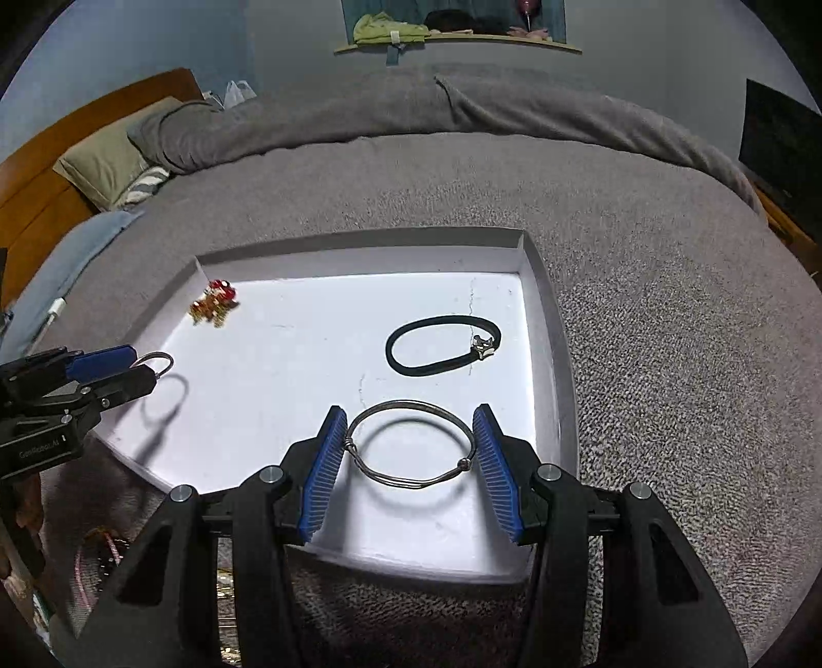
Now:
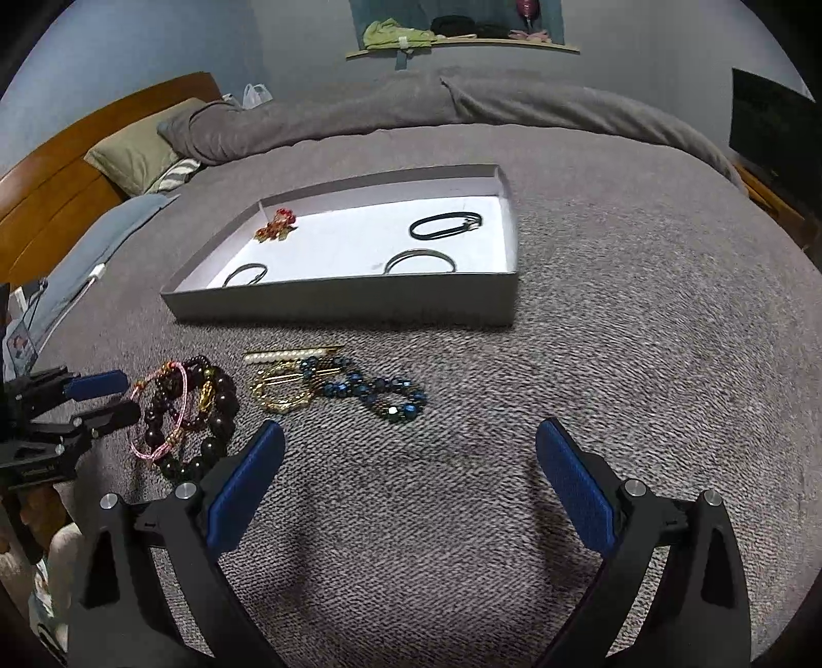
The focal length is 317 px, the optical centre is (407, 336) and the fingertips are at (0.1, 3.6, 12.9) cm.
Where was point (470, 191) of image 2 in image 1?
[480, 265]
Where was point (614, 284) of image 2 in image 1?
[679, 478]
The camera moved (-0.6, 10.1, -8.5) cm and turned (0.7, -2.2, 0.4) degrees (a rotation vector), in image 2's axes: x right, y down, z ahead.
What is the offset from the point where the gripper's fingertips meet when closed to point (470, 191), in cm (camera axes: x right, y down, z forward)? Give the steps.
Same point in image 1: (480, 265)
Lens distortion: too large to triangulate
Depth by eye ≈ 29.2 cm
Right of the camera ≈ 6.4 cm
Down from the camera ≈ -14.7 cm
Offset = (right, down, depth) − fingertips = (6.4, -14.7, 29.2) − (0.1, 3.6, 12.9) = (6.3, -18.3, 16.3) cm
If I closed now, would that point be between the fingertips? no
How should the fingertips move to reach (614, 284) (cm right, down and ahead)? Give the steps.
Same point in image 1: (679, 478)
Lens distortion: too large to triangulate
Depth by eye ≈ 17.7 cm
Right of the camera ≈ 13.8 cm
Down from the camera ≈ -3.5 cm
Offset = (right, down, depth) − fingertips = (13.8, -3.5, 17.7) − (0.1, 3.6, 12.9) = (13.7, -7.1, 4.8) cm
If I closed now, would that point be between the fingertips? no
